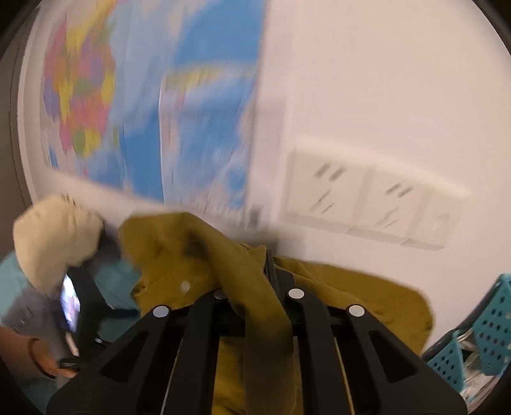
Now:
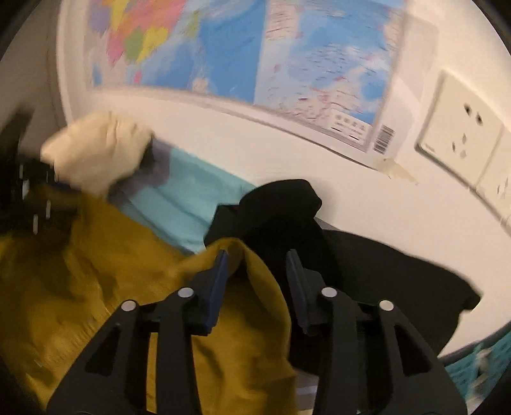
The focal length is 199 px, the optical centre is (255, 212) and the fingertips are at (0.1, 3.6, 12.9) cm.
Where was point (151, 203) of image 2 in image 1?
[114, 279]
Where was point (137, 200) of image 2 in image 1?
[102, 276]
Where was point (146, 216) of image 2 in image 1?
[111, 291]
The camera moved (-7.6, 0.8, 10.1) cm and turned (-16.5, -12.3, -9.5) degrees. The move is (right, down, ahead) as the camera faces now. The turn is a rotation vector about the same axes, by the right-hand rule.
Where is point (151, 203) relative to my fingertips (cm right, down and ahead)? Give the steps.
Same point in image 1: (114, 279)
Lens distortion: too large to triangulate
Estimated depth ≈ 26.7 cm
Right of the camera ≈ -15.3 cm
Down from the camera ≈ -1.3 cm
Offset = (right, down, depth) - fingertips = (-15.3, -1.3, 26.7) - (0.1, 3.6, 12.9) = (-15.4, -4.9, 13.8) cm
Between the fingers? no
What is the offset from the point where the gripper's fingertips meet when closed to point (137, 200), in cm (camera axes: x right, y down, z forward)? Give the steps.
Same point in image 1: (102, 276)
Lens distortion: too large to triangulate
Estimated depth ≈ 27.0 cm
Right of the camera ≈ -18.3 cm
Down from the camera ≈ -1.9 cm
Offset = (right, down, depth) - fingertips = (-18.3, -1.9, 27.0) - (0.1, 3.6, 12.9) = (-18.4, -5.5, 14.1) cm
Between the fingers? no
